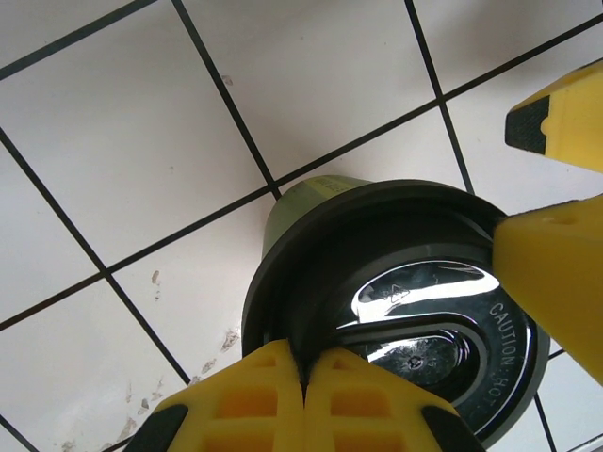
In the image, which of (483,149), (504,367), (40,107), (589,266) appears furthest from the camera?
(483,149)

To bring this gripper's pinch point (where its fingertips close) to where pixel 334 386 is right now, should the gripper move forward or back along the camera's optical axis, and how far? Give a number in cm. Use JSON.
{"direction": "back", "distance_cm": 2.3}

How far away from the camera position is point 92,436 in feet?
0.736

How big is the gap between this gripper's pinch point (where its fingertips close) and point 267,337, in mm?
12

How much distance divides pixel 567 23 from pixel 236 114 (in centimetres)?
18.0

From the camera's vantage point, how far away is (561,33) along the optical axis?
0.640 feet

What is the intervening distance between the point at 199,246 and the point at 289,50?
0.109m

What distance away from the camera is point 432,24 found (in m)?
0.184

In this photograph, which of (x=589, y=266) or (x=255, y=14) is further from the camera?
(x=255, y=14)

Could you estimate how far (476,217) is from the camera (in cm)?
9.8

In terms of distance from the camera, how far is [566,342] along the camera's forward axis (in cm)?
7.0

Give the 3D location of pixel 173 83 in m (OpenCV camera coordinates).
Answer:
(-0.059, -0.068, 0.174)

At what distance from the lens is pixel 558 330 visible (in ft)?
0.234

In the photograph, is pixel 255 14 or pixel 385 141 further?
pixel 385 141

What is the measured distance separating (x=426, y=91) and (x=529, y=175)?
3.26 inches

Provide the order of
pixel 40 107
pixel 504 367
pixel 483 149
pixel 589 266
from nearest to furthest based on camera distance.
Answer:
pixel 589 266 → pixel 504 367 → pixel 40 107 → pixel 483 149

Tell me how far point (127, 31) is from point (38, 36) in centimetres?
3.7

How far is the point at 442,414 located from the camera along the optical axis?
0.061 metres

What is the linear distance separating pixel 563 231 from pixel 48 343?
9.40 inches

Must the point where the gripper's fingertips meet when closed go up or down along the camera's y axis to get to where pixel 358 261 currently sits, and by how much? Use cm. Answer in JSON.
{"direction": "up", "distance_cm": 2.7}

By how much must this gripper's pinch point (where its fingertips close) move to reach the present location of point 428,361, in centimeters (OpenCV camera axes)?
(3.3, 0.2, 0.6)

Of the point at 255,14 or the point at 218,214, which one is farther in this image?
the point at 218,214

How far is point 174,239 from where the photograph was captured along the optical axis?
0.645ft

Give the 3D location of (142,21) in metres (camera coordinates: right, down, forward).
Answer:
(-0.070, -0.092, 0.165)

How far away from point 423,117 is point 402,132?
0.013 m

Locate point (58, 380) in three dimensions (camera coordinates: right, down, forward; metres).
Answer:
(-0.137, 0.087, 0.210)

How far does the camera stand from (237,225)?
0.654 feet
